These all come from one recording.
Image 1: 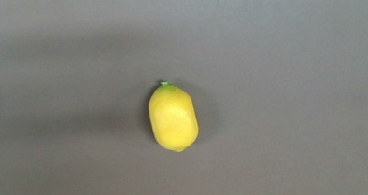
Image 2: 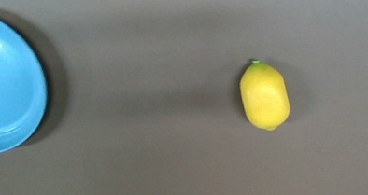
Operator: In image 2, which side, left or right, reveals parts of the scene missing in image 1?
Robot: Left
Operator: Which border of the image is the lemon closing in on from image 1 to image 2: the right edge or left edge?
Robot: Right edge
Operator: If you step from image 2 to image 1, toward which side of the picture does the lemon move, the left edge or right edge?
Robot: Left edge
